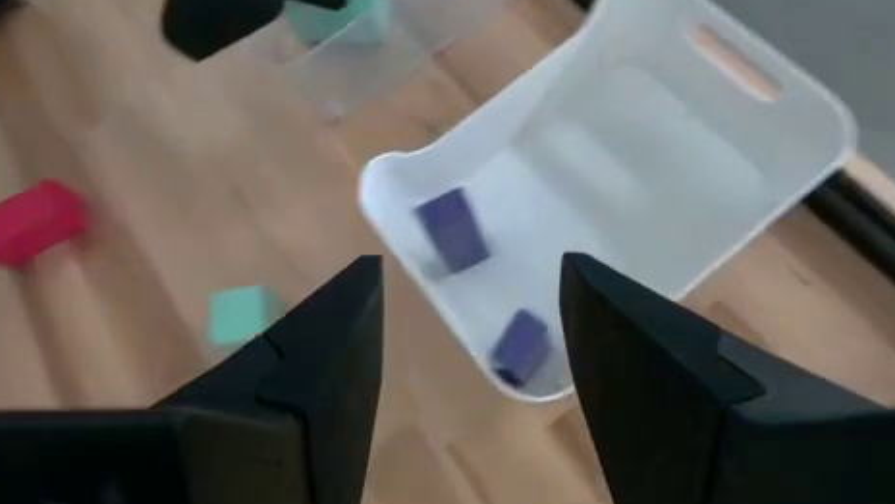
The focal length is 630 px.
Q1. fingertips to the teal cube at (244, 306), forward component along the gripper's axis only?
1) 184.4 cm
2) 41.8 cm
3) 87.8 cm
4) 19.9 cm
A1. 4) 19.9 cm

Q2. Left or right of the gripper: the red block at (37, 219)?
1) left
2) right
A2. 1) left

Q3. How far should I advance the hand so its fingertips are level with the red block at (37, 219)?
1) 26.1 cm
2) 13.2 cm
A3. 1) 26.1 cm

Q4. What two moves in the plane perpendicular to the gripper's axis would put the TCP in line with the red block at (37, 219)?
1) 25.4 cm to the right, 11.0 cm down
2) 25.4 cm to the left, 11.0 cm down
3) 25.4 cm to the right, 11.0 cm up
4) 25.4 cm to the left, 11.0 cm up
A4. 2) 25.4 cm to the left, 11.0 cm down

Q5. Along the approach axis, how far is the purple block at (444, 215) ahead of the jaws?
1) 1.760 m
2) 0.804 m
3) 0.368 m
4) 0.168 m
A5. 4) 0.168 m

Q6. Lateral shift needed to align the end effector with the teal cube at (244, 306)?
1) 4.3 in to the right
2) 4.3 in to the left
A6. 2) 4.3 in to the left

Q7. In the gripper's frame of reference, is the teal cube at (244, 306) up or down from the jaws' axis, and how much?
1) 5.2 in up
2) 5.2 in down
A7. 2) 5.2 in down

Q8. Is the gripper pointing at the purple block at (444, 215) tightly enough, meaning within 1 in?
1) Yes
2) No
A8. 2) No

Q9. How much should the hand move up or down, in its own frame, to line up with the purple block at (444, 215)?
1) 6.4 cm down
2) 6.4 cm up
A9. 1) 6.4 cm down

